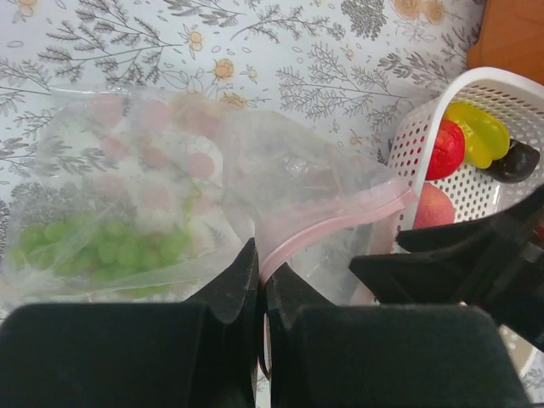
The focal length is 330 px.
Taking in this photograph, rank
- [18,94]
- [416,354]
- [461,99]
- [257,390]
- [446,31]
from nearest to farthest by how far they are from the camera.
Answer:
[416,354] → [257,390] → [18,94] → [461,99] → [446,31]

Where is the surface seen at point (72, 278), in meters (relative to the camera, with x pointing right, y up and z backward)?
(-0.170, -0.063, -0.292)

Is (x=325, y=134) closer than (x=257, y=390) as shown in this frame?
No

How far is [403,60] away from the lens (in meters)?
0.392

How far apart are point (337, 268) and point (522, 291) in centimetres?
22.0

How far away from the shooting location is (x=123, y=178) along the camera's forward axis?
31.2cm

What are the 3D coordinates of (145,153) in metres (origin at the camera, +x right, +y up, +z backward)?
(-0.113, 0.051, -0.315)

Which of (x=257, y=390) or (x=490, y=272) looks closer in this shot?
(x=257, y=390)

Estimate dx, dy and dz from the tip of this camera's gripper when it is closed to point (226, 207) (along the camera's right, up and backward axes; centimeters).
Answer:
(-3.7, 1.7, -18.0)

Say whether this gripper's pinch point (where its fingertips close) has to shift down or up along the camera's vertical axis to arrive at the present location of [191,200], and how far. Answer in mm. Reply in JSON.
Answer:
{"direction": "up", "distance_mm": 25}

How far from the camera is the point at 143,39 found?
30.4 cm

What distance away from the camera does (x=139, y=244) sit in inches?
12.07

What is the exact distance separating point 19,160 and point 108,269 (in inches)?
4.77

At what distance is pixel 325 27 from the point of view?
357mm

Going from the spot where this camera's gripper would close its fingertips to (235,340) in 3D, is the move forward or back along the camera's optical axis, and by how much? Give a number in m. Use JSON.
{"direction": "back", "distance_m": 0.105}

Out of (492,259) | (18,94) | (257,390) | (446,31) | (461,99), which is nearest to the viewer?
(257,390)

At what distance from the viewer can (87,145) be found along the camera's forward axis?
0.301 meters

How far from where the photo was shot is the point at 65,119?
29.2cm

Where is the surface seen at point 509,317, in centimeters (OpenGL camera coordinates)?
(14.4, -6.5, -19.3)

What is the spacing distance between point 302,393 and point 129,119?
320 millimetres

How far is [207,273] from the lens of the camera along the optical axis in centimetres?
32.1

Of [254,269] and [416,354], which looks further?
[254,269]

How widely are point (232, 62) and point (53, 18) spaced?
0.517 ft

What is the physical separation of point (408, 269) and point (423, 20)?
1.077 ft

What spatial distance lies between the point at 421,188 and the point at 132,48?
29.6 cm

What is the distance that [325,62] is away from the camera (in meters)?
0.362

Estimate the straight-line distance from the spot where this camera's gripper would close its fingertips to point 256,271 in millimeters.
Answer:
46
